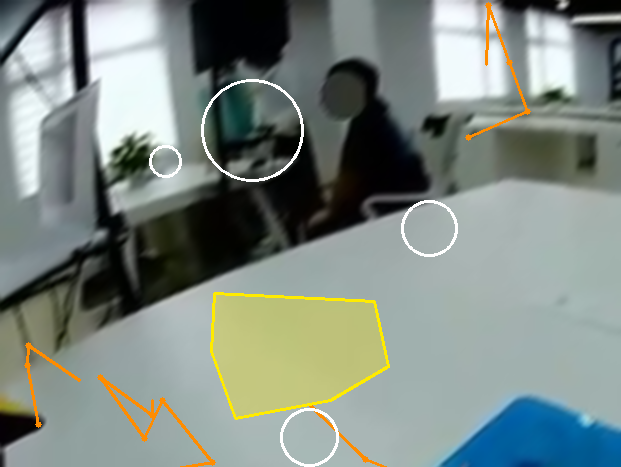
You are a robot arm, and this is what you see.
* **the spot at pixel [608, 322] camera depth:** 40 cm
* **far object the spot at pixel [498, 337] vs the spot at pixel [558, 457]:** The spot at pixel [498, 337]
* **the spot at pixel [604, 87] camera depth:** 482 cm
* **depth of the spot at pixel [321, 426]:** 35 cm
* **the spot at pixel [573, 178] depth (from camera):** 328 cm
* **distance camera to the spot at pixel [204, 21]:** 166 cm
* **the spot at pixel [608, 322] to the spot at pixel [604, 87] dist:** 583 cm
